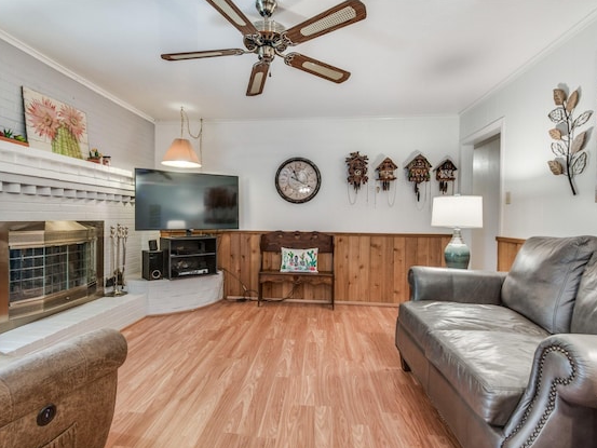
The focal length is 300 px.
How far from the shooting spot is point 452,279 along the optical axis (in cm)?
216

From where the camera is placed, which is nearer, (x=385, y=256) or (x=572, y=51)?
(x=572, y=51)

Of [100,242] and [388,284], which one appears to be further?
[388,284]

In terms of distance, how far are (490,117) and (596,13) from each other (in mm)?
1223

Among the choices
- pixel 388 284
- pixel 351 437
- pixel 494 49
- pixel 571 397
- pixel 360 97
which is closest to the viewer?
pixel 571 397

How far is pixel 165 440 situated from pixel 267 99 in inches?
121

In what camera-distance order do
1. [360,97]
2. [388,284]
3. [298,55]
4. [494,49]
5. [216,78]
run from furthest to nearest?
1. [388,284]
2. [360,97]
3. [216,78]
4. [494,49]
5. [298,55]

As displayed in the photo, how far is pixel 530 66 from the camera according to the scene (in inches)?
99.0

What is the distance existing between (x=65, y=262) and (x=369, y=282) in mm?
3293

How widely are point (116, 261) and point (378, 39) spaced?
3304 mm

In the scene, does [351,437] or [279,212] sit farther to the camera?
[279,212]

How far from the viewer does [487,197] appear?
3.81m

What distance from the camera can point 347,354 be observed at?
240 cm

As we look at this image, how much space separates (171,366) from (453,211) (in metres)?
2.56

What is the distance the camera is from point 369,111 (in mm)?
3656

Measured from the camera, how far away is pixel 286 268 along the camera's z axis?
3689mm

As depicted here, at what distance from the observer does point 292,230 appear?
12.9ft

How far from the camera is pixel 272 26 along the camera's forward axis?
5.48ft

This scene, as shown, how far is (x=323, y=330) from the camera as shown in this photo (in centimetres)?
290

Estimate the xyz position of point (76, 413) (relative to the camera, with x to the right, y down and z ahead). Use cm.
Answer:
(-76, 65, 97)

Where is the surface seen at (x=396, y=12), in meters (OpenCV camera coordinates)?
(0.60, -1.31, 1.88)

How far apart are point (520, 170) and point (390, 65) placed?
1.43 m

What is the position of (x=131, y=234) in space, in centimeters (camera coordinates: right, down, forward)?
(-206, 13, 356)
